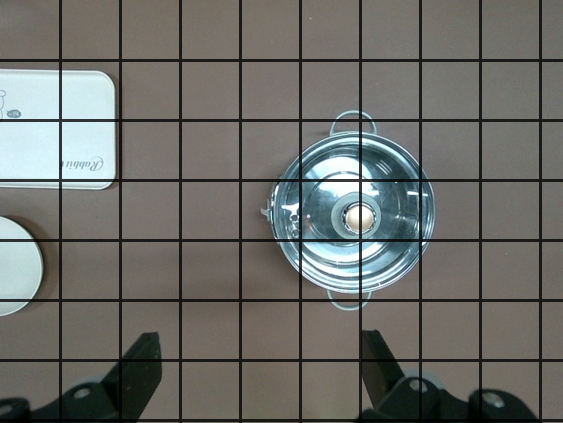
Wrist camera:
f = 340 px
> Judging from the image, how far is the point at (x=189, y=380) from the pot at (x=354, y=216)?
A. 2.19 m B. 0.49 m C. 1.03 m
B
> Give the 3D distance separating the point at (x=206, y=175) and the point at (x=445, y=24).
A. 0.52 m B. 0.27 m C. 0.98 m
A
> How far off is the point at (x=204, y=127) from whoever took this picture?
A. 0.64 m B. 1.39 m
A
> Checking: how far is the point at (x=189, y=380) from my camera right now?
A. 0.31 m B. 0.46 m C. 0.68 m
C
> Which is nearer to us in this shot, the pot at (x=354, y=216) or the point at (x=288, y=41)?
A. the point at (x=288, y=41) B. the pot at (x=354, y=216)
B
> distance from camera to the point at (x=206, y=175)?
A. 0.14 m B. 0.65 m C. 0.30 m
B
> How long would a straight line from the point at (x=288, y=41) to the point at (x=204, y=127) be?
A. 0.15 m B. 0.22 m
B
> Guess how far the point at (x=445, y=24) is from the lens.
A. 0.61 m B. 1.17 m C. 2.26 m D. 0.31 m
A
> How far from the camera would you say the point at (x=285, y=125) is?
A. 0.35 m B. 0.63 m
B
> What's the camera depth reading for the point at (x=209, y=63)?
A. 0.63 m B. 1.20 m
A
